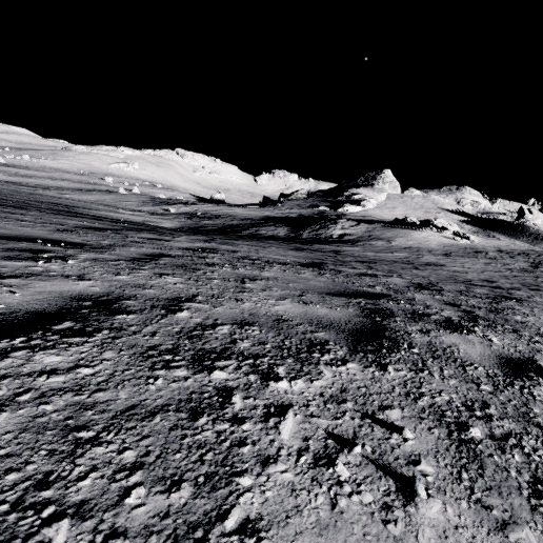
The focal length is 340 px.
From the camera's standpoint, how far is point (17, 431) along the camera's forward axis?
3.58 feet

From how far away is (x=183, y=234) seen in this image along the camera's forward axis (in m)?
8.93

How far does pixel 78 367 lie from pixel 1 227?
4350mm

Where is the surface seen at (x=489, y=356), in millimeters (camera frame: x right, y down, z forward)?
(1729, 667, 2599)

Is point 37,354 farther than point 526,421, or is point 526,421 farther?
point 526,421

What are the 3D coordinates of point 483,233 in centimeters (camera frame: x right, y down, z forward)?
(3365, -611, 5161)

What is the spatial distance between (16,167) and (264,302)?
10037cm

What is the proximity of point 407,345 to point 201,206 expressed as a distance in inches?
1934

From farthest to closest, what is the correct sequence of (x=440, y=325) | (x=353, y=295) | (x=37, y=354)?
1. (x=353, y=295)
2. (x=440, y=325)
3. (x=37, y=354)

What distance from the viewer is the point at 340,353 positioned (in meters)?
2.15

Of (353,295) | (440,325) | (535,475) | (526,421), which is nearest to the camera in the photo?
(535,475)

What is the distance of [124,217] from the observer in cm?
2762

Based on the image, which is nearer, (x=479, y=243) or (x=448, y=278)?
(x=448, y=278)

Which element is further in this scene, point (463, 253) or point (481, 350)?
point (463, 253)

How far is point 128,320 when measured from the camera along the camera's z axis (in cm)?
212

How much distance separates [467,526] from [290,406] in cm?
70

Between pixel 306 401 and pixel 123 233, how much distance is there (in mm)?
5988

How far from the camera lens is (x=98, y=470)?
0.99m

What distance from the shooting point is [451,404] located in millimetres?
1714

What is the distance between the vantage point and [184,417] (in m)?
1.28

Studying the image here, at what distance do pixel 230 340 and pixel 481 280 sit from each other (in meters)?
10.6

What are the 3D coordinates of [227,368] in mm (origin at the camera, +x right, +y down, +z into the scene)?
(-214, 483, 1705)

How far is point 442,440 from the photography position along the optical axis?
139cm
